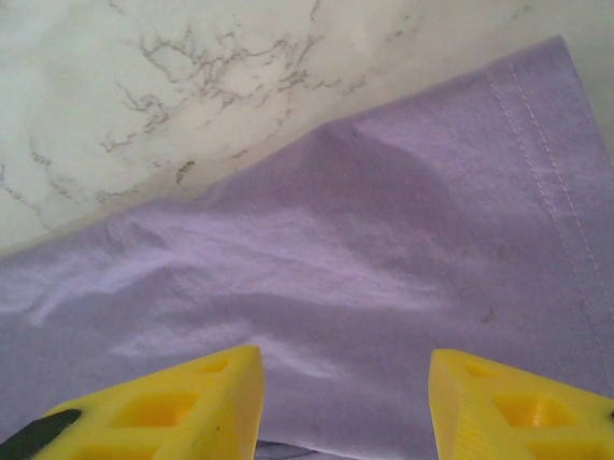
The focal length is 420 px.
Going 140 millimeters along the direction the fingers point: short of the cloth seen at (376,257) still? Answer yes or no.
No.

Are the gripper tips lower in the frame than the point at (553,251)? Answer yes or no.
Yes.

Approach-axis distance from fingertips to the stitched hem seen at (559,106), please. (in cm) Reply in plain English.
The axial distance from the jaws to the stitched hem seen at (559,106) is 5.4 centimeters.

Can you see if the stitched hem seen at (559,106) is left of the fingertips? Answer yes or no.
No.

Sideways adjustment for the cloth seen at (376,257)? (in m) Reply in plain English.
Measured sideways from the fingers, the position of the cloth seen at (376,257) is 0.011 meters to the right.

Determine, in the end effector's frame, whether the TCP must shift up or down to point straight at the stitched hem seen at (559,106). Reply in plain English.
In the end effector's frame, pointing straight at the stitched hem seen at (559,106) requires the gripper to move up.

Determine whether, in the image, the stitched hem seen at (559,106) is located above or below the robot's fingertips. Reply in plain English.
In the image, the stitched hem seen at (559,106) is above the robot's fingertips.

